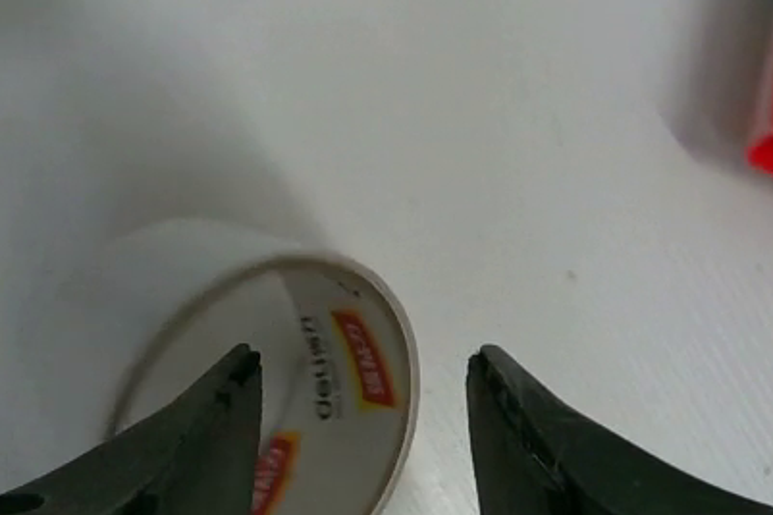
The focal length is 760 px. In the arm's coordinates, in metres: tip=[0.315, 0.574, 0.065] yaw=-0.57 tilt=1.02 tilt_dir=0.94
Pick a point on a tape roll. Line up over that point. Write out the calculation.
Tape roll: at (315, 357)
Going straight down, the gripper lands at: (341, 369)
Error right in the image ≈ -0.007 m
Error up in the image ≈ 0.002 m
Image right, in the arm's axes = (cos(yaw), sin(yaw)) = (cos(-0.57), sin(-0.57)) = (0.842, -0.540)
Image up, in the arm's axes = (-sin(yaw), cos(yaw)) = (0.540, 0.842)
Move = error right · image right + error up · image up = -0.007 · (0.842, -0.540) + 0.002 · (0.540, 0.842) = (-0.005, 0.005) m
New position = tip + move = (0.315, 0.574) + (-0.005, 0.005) = (0.310, 0.579) m
Distance to move = √((-0.005)² + 0.005²) = 0.007 m
Lined up to begin with (within 0.02 m)? 0.007 < 0.02, so yes
